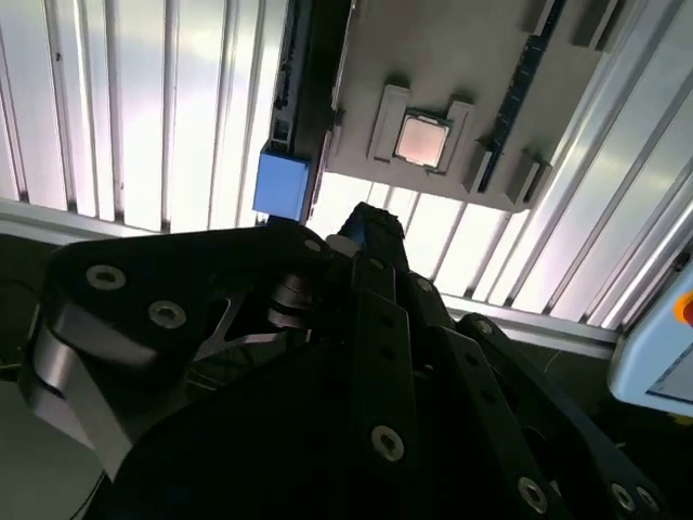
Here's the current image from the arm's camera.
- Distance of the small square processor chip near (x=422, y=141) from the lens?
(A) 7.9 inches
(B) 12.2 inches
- B
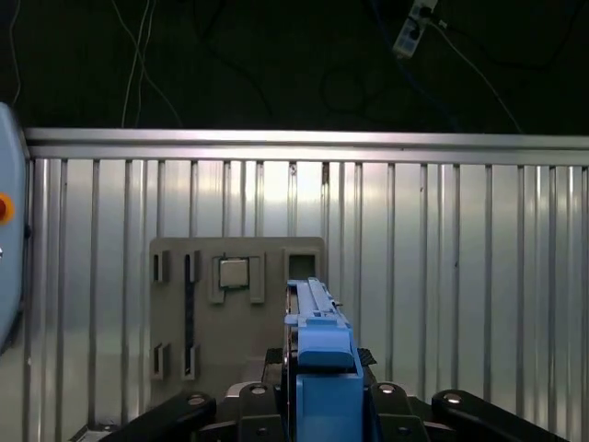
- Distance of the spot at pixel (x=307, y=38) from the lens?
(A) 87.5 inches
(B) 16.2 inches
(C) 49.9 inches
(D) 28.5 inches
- C
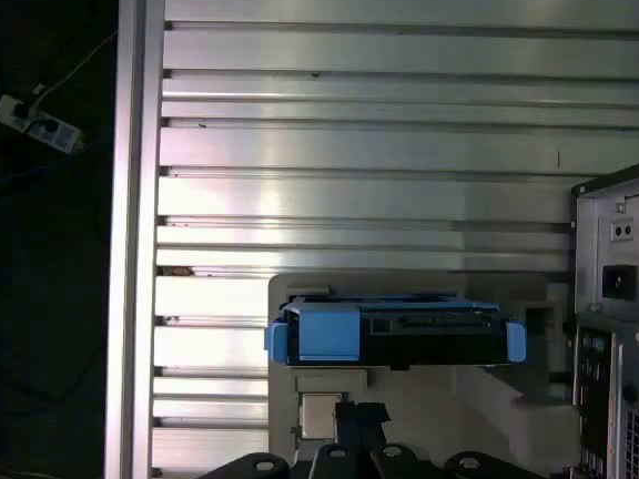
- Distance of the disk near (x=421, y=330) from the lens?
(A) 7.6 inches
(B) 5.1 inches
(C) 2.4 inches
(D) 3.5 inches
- A
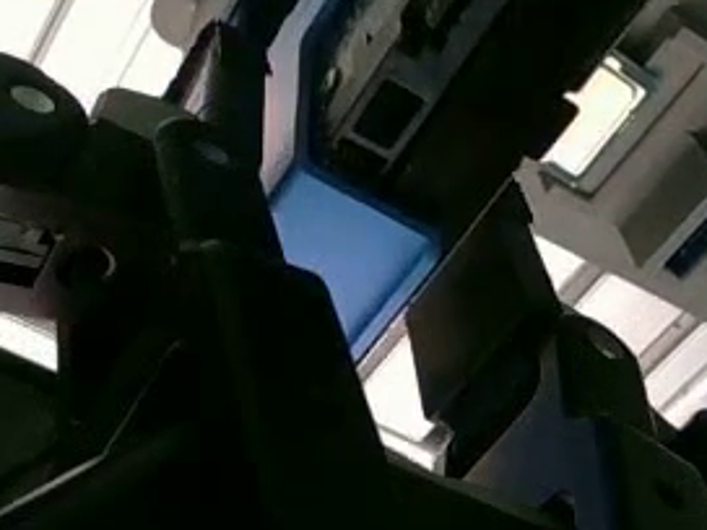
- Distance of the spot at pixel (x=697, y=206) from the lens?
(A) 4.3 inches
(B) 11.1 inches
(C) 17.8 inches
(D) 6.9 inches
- B
